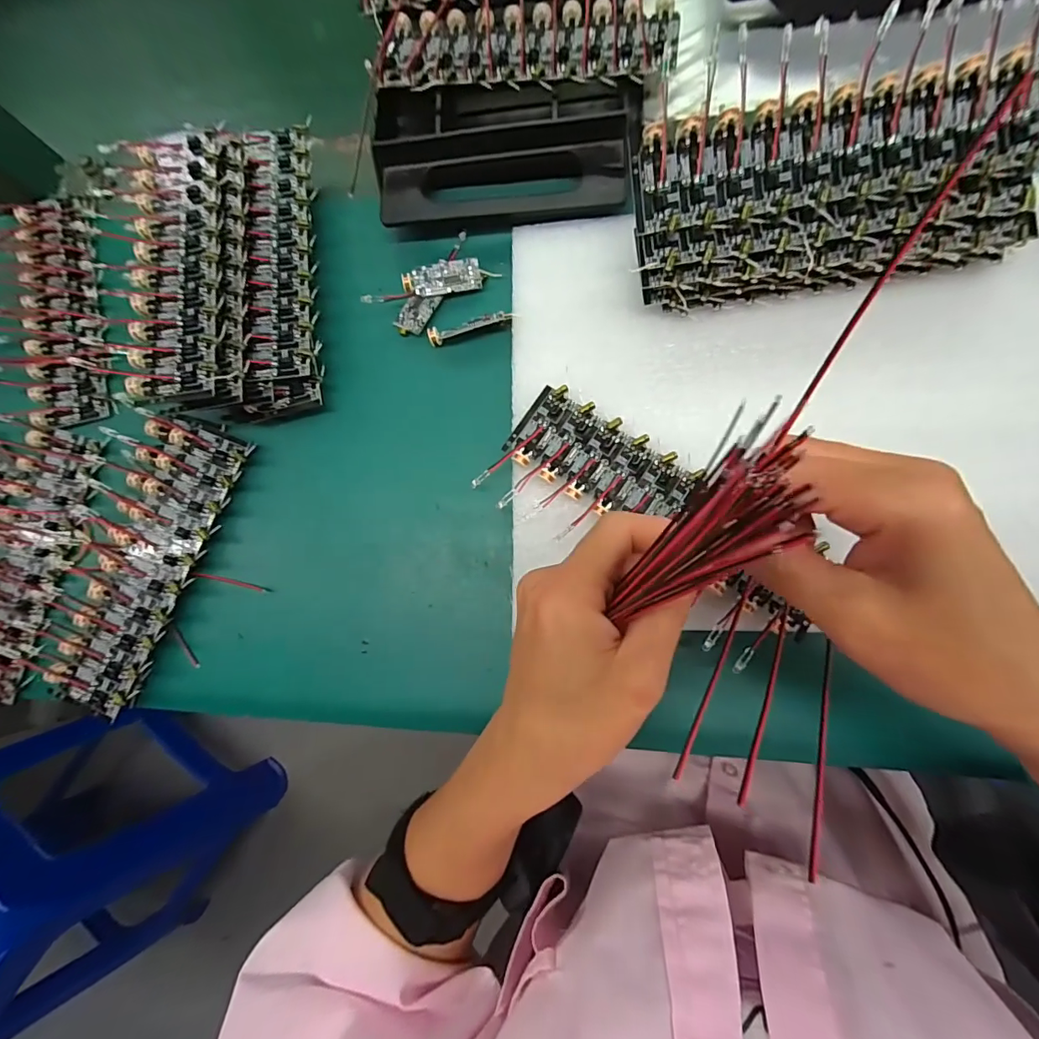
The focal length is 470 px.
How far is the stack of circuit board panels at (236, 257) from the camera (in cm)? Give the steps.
Endpoints: (227, 131), (227, 415)
True span ≈ 15.8 cm
Span in pixels = 415 − 131 = 284 px
Distance = focal length × true span ÷ span in pixels = 470 × 15.8 ÷ 284 = 26.1 cm
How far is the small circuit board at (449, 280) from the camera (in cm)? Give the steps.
Endpoints: (402, 283), (485, 272)
True span ≈ 4.7 cm
Span in pixels = √((485 − 402)² + (283 − 272)²) = 84 px
Distance = focal length × true span ÷ span in pixels = 470 × 4.7 ÷ 84 = 26.3 cm
